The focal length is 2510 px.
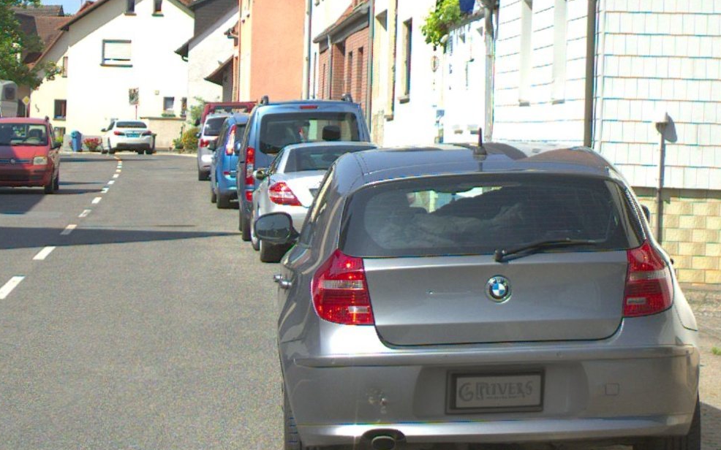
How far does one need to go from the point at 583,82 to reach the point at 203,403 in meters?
13.1

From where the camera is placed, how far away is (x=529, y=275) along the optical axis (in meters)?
9.74

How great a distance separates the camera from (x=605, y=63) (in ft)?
79.9

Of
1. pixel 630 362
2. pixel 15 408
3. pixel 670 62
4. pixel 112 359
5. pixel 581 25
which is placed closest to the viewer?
pixel 630 362

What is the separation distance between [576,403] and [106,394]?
500 centimetres

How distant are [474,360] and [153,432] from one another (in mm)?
3228

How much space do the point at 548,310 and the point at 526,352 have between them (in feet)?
0.61

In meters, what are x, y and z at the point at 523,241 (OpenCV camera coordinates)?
(0.64, 0.06, 9.92)

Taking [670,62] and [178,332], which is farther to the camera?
[670,62]

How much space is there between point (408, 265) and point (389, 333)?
0.28 m

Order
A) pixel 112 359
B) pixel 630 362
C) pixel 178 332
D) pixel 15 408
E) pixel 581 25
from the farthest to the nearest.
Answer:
pixel 581 25, pixel 178 332, pixel 112 359, pixel 15 408, pixel 630 362

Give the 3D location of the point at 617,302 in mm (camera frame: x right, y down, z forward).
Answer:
(1000, 300, 9808)

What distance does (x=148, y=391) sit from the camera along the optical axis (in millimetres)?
14284

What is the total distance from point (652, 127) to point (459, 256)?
44.6ft

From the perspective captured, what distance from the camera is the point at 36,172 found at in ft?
164

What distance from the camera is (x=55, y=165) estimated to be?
5012cm

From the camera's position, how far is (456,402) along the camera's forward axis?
9633mm

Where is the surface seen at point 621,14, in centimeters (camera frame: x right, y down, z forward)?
(243, -195, 2344)

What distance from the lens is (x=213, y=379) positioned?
15.0 meters

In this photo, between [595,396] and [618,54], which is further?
[618,54]

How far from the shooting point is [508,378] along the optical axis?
31.8 feet

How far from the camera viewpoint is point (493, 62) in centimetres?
3441

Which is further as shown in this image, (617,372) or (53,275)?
(53,275)
